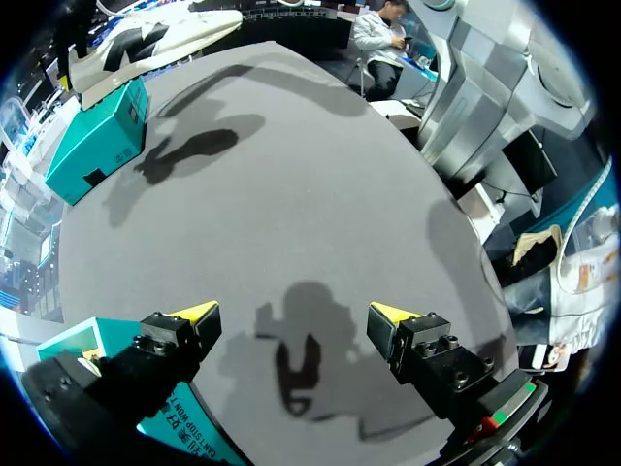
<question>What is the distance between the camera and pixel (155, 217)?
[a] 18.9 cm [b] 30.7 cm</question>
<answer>b</answer>
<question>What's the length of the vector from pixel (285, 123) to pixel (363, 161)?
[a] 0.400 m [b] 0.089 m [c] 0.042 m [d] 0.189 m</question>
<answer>d</answer>
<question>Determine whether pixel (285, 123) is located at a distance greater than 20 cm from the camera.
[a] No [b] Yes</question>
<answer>b</answer>
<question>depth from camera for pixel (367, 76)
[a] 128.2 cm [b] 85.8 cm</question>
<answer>a</answer>
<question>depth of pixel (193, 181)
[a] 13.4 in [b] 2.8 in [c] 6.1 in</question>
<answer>a</answer>
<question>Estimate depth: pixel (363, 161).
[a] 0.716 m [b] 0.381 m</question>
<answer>b</answer>
